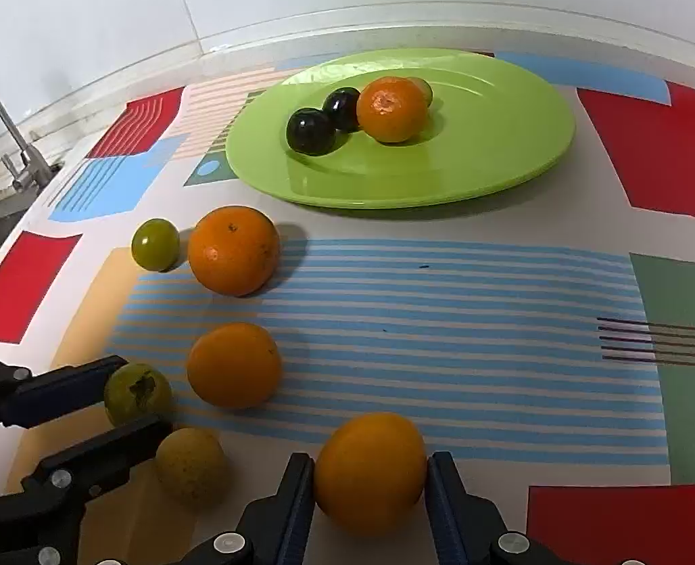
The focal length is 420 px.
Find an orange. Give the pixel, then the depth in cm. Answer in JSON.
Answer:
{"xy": [369, 473], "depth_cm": 9.6}

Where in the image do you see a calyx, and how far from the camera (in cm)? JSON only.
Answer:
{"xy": [138, 393], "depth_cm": 13.5}

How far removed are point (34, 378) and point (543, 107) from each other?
0.301 metres

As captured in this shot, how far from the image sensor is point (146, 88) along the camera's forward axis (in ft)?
1.241

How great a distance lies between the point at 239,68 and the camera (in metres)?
0.352

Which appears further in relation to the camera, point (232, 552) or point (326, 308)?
point (326, 308)

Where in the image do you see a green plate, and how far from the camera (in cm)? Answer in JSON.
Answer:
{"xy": [499, 158], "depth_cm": 20.2}

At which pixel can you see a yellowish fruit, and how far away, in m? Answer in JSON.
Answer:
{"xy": [192, 466], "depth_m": 0.116}

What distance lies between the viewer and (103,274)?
224 mm

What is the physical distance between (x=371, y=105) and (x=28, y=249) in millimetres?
279

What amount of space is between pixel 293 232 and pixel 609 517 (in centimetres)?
18.3

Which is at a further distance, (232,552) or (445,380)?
(445,380)

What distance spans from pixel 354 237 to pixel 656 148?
8.54 inches

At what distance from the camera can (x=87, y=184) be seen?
0.310m

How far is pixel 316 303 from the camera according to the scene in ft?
0.571

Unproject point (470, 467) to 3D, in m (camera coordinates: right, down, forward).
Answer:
(0.039, 0.058, 0.119)

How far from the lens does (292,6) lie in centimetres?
31.5

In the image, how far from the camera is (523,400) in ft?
0.428

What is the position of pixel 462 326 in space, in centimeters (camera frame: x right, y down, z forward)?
(4.4, 1.6, 15.5)

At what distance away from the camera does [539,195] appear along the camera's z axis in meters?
0.196

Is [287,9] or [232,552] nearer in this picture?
[232,552]
